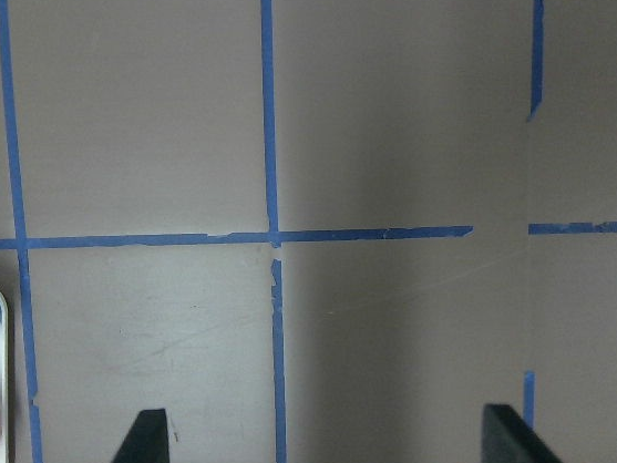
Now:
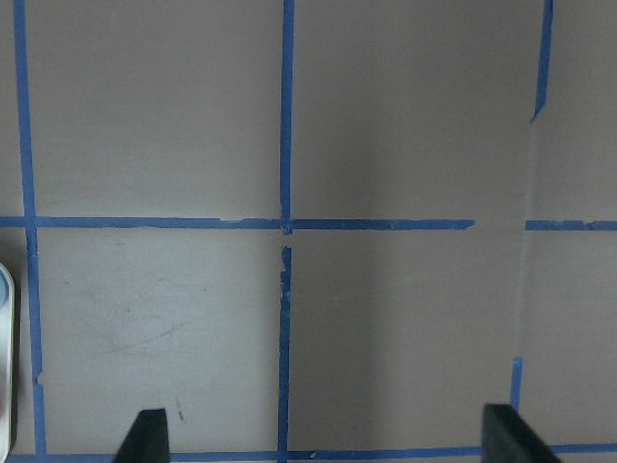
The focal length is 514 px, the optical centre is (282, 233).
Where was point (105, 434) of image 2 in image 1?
[101, 456]
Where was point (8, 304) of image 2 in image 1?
[1, 325]
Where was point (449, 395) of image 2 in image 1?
[456, 413]
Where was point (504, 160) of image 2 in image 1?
[501, 161]
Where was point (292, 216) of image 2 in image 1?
[280, 229]
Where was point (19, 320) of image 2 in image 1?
[13, 342]
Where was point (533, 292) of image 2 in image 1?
[541, 301]
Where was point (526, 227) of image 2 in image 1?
[530, 231]
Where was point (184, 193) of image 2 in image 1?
[170, 209]
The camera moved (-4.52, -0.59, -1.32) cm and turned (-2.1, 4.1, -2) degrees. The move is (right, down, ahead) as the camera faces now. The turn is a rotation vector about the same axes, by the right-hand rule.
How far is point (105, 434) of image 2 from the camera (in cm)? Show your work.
Match in image 1: (101, 456)
Lens distortion: small
With the camera's turn undone = (101, 456) rotated by (2.1, -4.1, 2) degrees = (54, 433)
Shift in x = 54 - 105 = -51 px
Pixels from centre = 54 - 282 = -228 px
Depth = (focal length · move right - pixels from centre · move ahead) / shift = (514 · (-4.52) - (-228) · (-1.32)) / (-51) = (-2323.28 - 300.96) / (-51) = -2624.24 / (-51) = 51.5 cm
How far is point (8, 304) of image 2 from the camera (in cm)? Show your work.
Match in image 1: (1, 325)
Lens distortion: small
With the camera's turn undone = (1, 325) rotated by (2.1, -4.1, 2) degrees = (-50, 298)
Shift in x = -50 - 8 = -58 px
Pixels from centre = -50 - 282 = -332 px
Depth = (focal length · move right - pixels from centre · move ahead) / shift = (514 · (-4.52) - (-332) · (-1.32)) / (-58) = (-2323.28 - 438.24) / (-58) = -2761.52 / (-58) = 47.6 cm
